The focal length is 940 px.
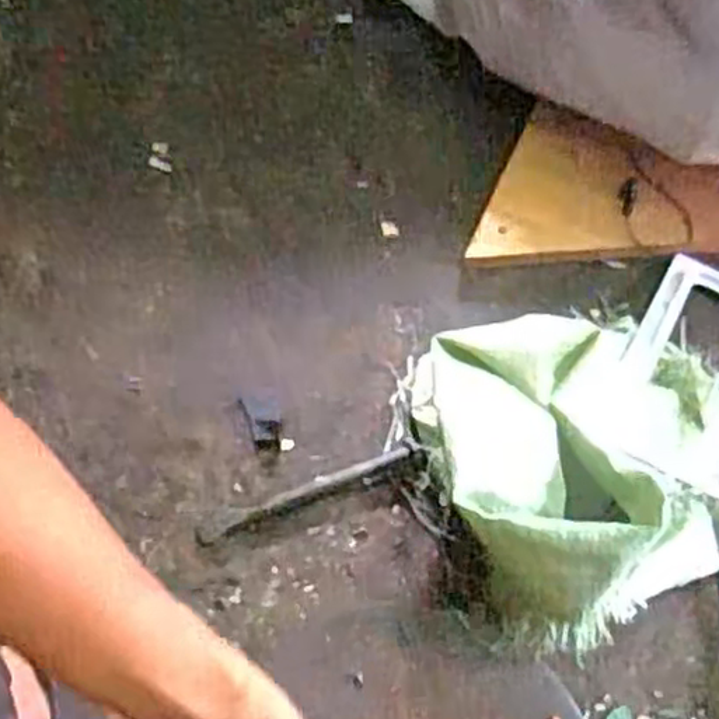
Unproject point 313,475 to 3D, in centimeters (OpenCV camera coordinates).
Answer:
(-3.4, 8.8, 70.0)

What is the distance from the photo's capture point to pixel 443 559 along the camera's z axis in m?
0.659

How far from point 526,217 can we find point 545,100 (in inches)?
4.78

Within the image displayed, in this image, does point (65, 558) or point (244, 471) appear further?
point (244, 471)

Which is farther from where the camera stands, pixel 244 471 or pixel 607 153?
pixel 607 153

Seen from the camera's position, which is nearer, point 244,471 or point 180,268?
point 244,471

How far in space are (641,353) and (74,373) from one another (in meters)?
0.422

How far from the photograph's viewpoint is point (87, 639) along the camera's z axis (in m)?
0.368

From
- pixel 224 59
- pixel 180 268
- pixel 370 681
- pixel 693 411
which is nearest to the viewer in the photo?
pixel 370 681

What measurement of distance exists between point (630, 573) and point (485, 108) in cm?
42.5

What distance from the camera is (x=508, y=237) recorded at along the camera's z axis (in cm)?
77.1

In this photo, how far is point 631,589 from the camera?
1.978 feet

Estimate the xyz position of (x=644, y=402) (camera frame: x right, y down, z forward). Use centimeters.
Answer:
(20.8, 3.2, 67.6)

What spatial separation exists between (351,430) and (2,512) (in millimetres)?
378

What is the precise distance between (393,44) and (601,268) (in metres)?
0.274

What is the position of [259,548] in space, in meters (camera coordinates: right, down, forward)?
(-0.072, 0.138, 0.674)

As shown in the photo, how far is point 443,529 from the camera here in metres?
0.675

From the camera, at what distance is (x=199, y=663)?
37.3 centimetres

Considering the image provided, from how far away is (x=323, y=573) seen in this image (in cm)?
66.3

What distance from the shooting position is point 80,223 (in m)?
0.816

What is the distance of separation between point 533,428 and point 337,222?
10.71 inches

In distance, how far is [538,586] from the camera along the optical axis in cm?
57.7

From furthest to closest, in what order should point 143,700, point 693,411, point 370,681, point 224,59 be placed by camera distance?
point 224,59
point 693,411
point 370,681
point 143,700
